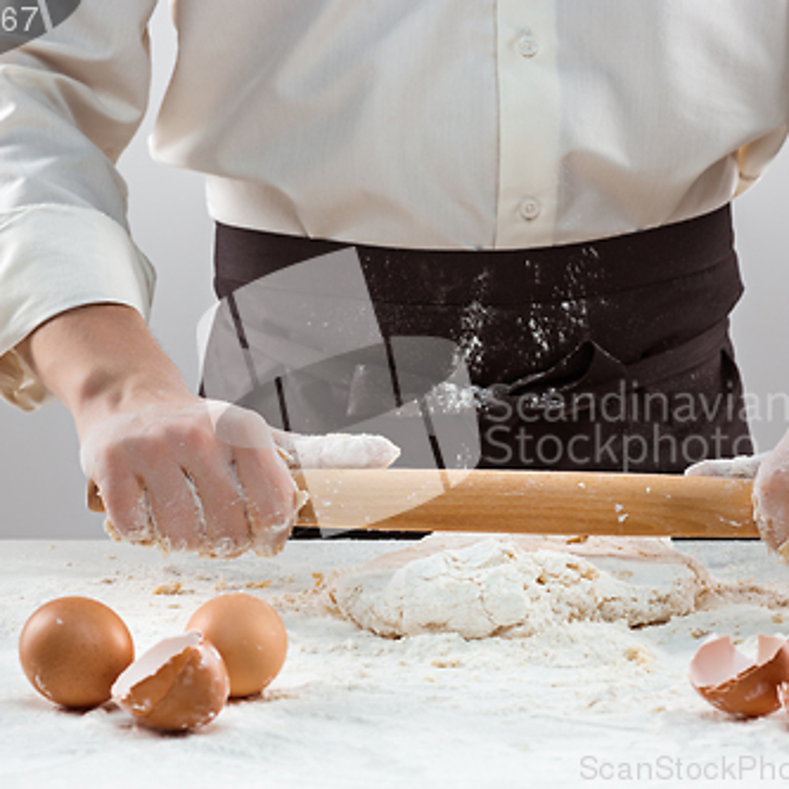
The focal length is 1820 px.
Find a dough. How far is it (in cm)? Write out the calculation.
Position in the image: (517, 584)
Endpoints: (332, 593), (711, 579)
Apparent span = sqrt((711 - 332)^2 + (593 - 579)^2) = 379 px
Physical span: about 20.1 cm
Distance = focal length * physical span / apparent span = 1820 * 20.1 / 379 = 96.5 cm
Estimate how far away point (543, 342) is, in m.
1.118
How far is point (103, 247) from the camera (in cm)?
96.0
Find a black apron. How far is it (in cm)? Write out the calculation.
Position in the image: (515, 344)
Endpoints: (212, 344), (733, 358)
Apparent span = sqrt((733 - 212)^2 + (358 - 344)^2) = 521 px
Physical span: about 32.5 cm
Distance = focal length * physical span / apparent span = 1820 * 32.5 / 521 = 113.5 cm
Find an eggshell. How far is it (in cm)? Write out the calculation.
Position in the image: (174, 685)
Endpoints: (119, 702), (226, 669)
Apparent span = sqrt((226 - 119)^2 + (702 - 669)^2) = 112 px
Physical span: about 4.8 cm
Distance = focal length * physical span / apparent span = 1820 * 4.8 / 112 = 78.0 cm
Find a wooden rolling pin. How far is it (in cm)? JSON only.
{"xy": [536, 505], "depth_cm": 92.4}
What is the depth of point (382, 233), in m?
1.093
